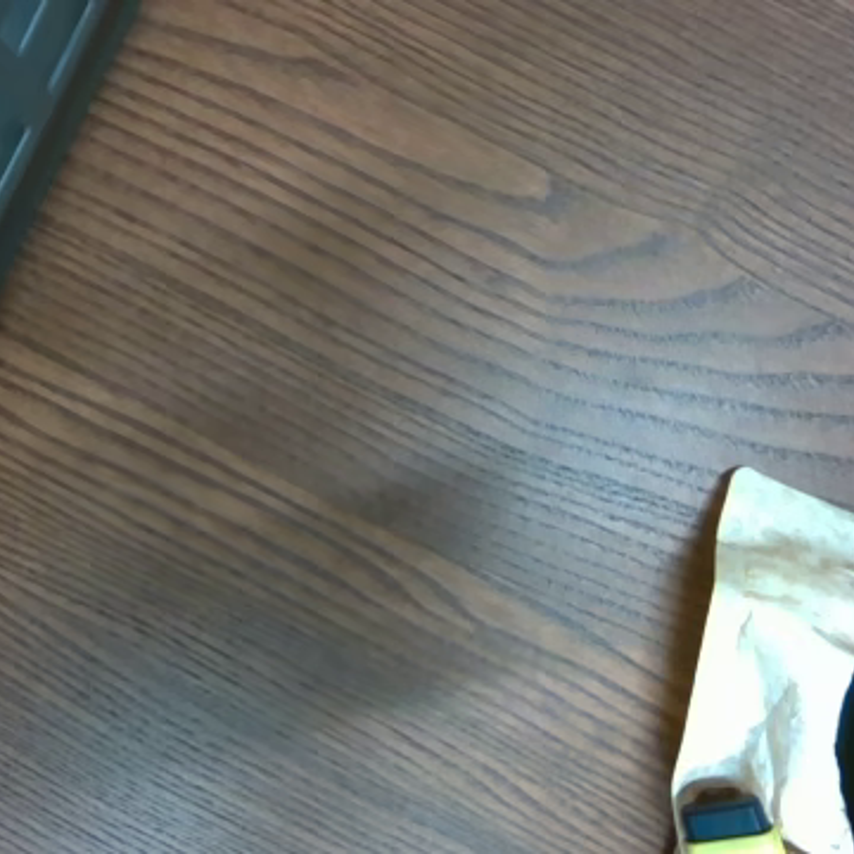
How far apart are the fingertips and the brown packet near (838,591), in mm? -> 182 mm.
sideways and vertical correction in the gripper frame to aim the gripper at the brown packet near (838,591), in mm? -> Right by 129 mm and down by 68 mm.
